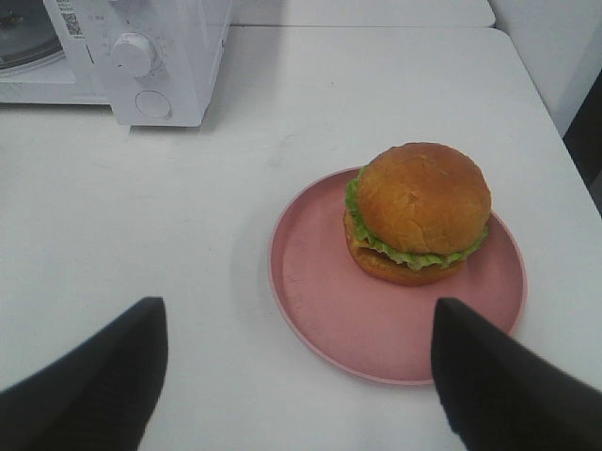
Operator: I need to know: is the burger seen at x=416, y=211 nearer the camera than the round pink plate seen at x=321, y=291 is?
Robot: yes
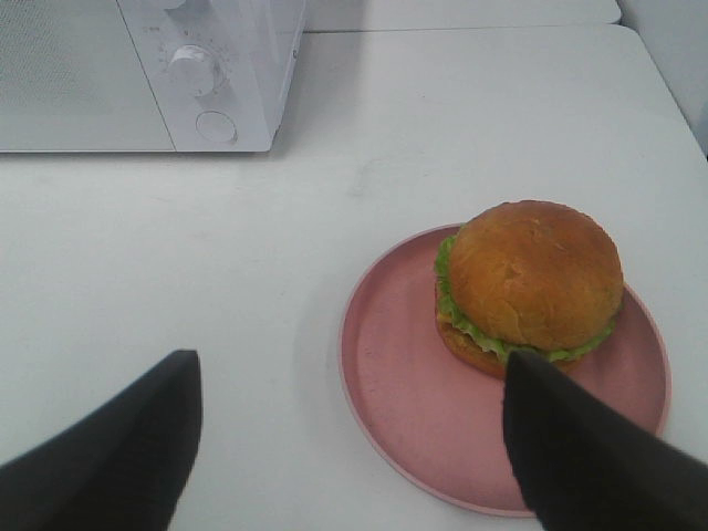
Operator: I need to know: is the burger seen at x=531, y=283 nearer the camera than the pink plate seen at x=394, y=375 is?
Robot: yes
